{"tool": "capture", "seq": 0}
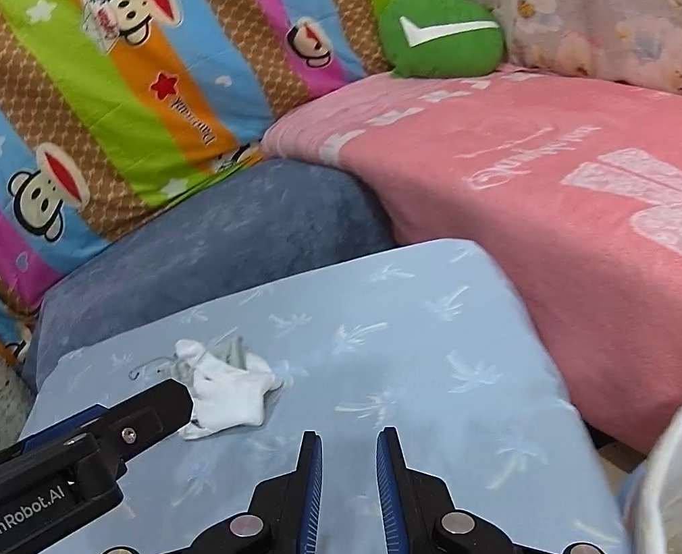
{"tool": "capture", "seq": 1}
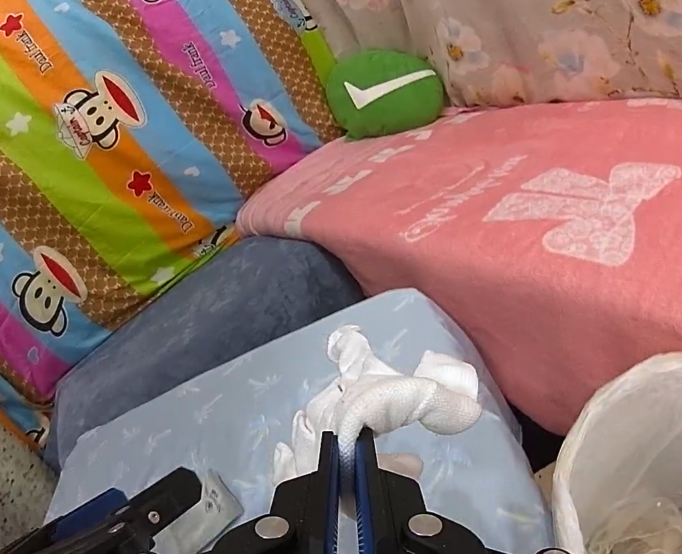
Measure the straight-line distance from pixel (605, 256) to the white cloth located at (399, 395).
About 35 cm.
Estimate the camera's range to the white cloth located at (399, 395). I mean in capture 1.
About 13 cm.
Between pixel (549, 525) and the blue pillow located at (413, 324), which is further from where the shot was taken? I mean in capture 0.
The blue pillow located at (413, 324).
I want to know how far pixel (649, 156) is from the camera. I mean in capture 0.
About 45 cm.
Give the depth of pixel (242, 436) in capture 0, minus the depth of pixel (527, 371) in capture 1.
-13 cm.
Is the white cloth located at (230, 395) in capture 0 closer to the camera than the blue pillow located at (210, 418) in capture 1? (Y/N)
Y.
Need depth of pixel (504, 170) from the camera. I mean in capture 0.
About 49 cm.
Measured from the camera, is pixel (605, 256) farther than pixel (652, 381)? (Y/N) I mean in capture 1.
Y.
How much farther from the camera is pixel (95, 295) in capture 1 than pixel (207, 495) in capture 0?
65 cm.
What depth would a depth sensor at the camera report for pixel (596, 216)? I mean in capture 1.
About 43 cm.
